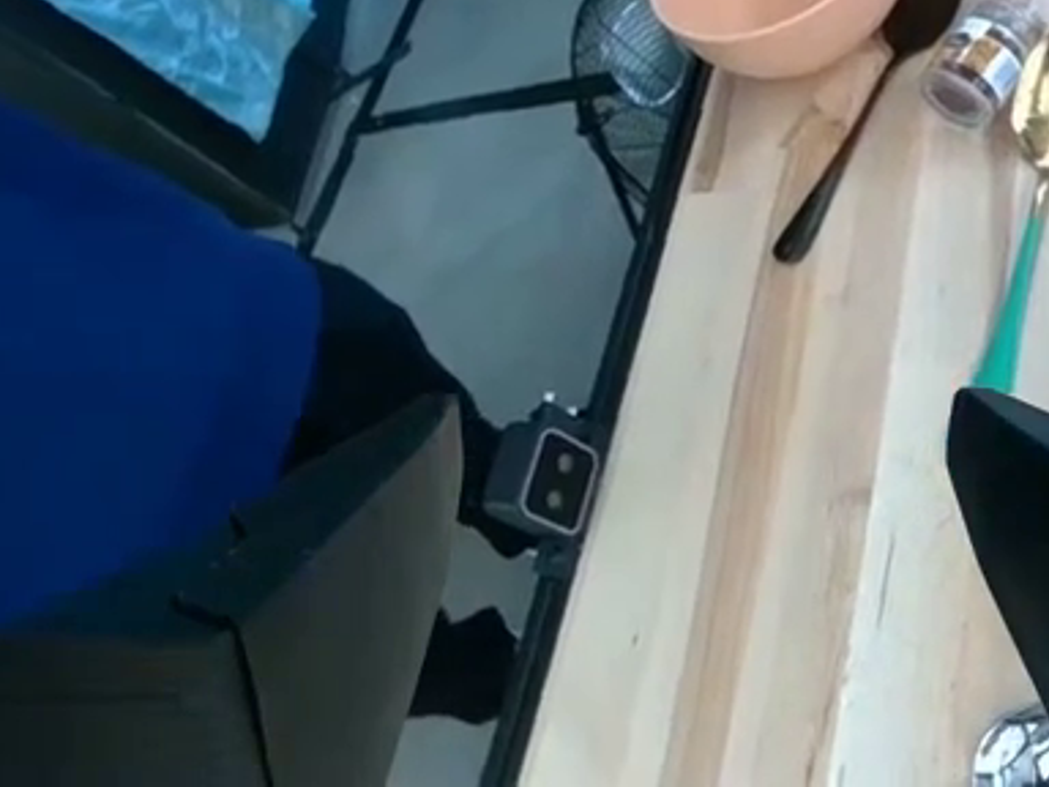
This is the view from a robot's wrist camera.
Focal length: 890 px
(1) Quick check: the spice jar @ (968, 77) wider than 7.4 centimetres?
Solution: nope
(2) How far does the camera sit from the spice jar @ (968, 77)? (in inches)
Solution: 16.3
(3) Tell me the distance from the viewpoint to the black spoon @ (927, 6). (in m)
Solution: 0.481
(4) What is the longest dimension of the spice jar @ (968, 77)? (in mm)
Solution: 61
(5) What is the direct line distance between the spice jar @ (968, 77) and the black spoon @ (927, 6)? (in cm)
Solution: 8.5
